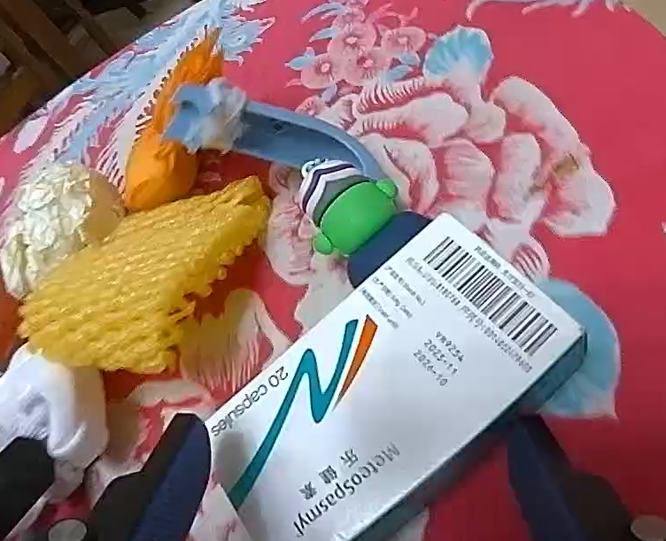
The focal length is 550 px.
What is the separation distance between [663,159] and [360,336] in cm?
10.6

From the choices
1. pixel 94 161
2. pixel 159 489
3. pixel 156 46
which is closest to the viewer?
pixel 159 489

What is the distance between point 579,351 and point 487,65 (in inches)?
4.79

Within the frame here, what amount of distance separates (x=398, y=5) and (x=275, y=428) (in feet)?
0.656

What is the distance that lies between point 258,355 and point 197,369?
2.3 cm

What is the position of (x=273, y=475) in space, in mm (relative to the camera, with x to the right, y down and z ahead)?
(-14, 48, 121)

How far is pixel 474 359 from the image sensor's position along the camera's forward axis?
0.116 meters

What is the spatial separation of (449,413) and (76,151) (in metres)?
0.274

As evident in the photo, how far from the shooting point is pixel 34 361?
152mm

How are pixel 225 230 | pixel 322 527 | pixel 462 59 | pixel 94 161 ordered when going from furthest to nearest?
pixel 94 161
pixel 462 59
pixel 225 230
pixel 322 527

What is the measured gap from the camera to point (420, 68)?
20.4 cm

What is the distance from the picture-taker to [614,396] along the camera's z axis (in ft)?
0.382

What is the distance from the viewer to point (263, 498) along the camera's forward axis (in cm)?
11.9

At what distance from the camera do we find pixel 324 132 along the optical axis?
16.4 centimetres

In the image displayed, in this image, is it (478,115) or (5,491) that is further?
(478,115)

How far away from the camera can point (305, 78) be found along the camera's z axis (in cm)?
23.0

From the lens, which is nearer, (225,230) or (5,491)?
(5,491)

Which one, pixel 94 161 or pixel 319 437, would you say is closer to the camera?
pixel 319 437

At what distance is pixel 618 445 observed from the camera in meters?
0.110

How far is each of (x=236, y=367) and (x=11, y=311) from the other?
0.123 metres

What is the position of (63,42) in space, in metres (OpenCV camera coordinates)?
(-0.716, -0.602, 1.221)

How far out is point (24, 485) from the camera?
137 millimetres

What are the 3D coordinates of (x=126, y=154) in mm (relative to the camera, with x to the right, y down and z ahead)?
(-107, -60, 263)
